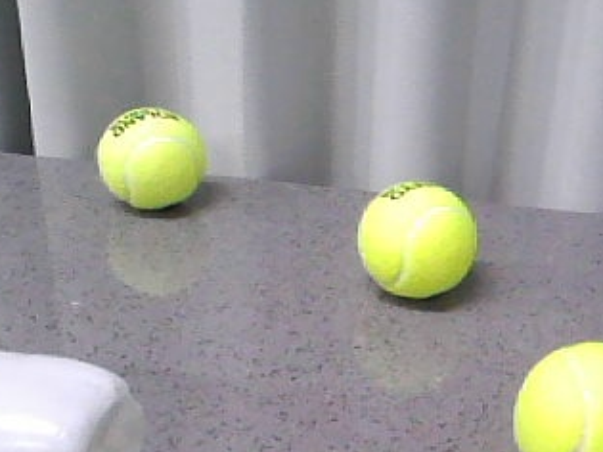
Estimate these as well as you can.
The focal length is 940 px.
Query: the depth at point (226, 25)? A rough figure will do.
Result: 66 cm.
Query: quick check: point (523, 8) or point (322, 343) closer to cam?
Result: Point (322, 343).
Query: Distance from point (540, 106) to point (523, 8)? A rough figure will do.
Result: 7 cm.
